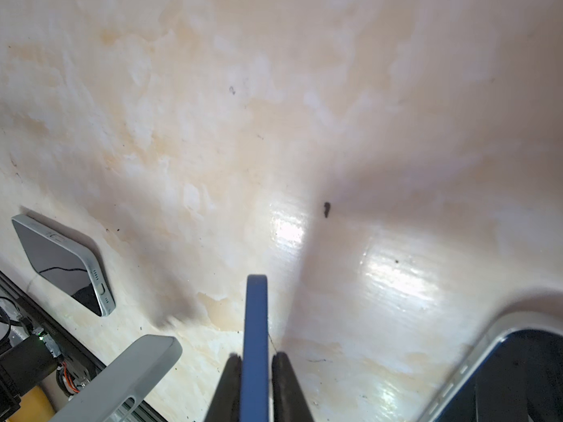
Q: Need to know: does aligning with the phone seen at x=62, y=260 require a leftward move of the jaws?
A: Yes
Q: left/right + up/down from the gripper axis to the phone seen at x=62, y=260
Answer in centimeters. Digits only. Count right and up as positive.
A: -19.3, -6.5
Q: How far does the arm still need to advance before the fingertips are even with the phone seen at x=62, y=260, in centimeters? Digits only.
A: 15.4
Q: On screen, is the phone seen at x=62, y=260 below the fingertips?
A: No
